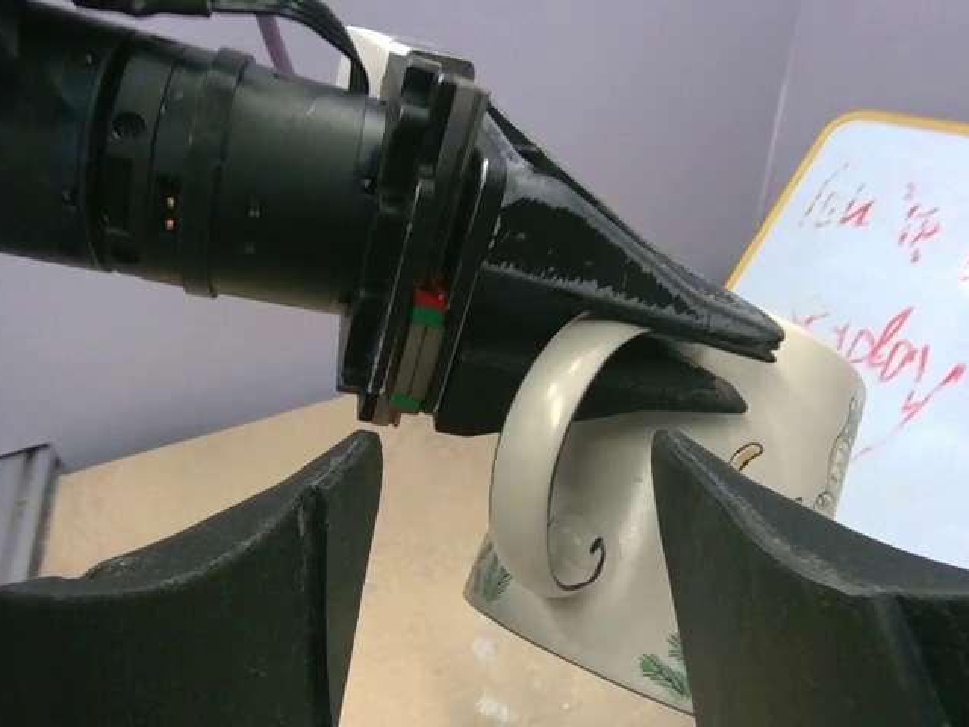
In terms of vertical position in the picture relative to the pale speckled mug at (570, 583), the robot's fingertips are further up.
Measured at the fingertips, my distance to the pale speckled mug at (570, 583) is 3.7 cm.
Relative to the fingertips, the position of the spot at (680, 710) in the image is lower.
